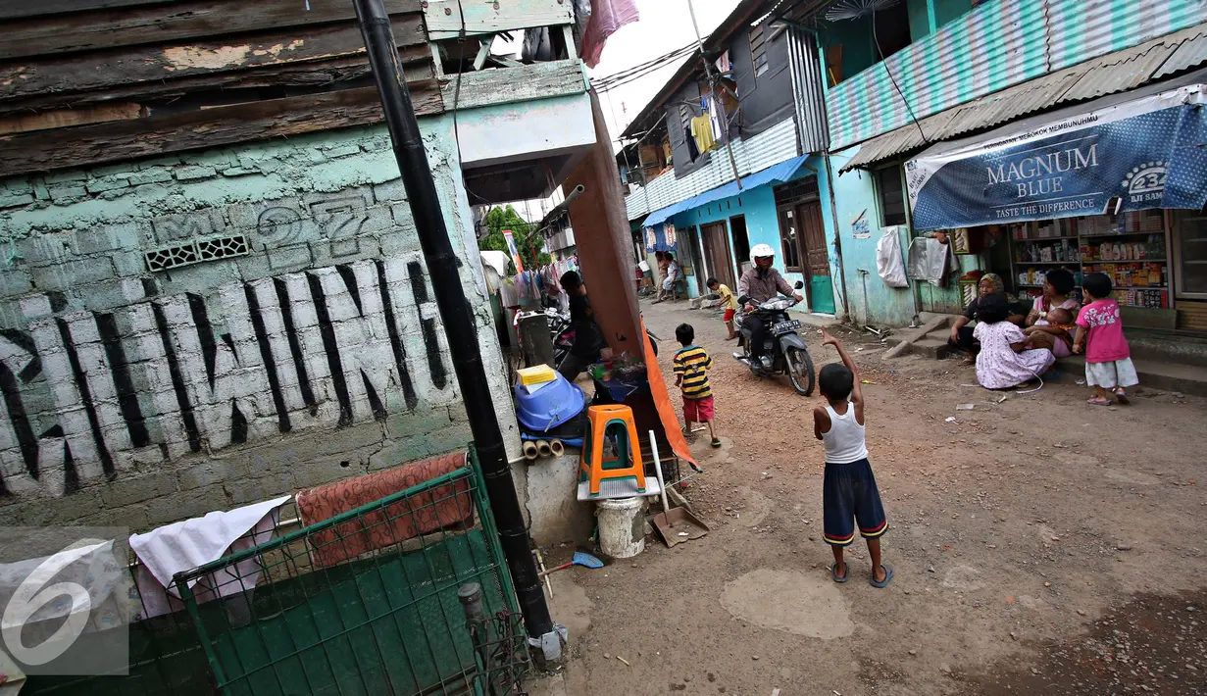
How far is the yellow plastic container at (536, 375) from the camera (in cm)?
494.7
